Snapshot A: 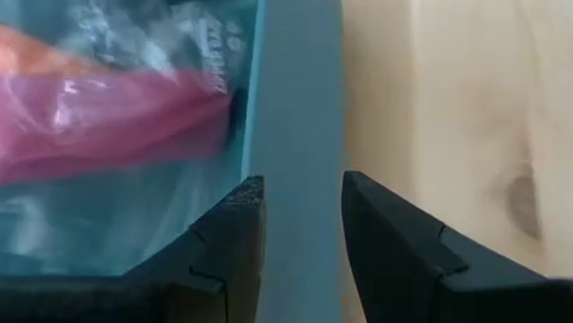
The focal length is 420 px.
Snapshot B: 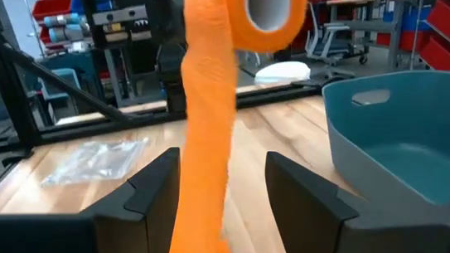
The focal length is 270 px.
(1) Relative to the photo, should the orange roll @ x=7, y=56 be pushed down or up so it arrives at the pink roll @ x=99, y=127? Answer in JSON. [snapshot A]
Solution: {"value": "down"}
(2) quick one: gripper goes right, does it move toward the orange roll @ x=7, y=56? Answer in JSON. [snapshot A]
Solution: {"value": false}
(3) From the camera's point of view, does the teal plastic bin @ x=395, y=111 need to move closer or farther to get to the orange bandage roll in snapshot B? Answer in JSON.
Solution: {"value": "closer"}
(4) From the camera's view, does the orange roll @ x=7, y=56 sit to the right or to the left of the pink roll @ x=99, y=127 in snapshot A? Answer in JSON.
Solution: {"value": "left"}
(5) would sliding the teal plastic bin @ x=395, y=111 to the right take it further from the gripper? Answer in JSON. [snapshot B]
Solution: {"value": true}
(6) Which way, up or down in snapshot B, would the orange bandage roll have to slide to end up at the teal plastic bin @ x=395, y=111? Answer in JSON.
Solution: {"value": "down"}
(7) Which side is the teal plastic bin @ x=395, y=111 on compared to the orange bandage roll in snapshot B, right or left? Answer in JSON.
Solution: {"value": "right"}
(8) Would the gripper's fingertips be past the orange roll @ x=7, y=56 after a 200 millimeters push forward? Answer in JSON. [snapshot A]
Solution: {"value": true}
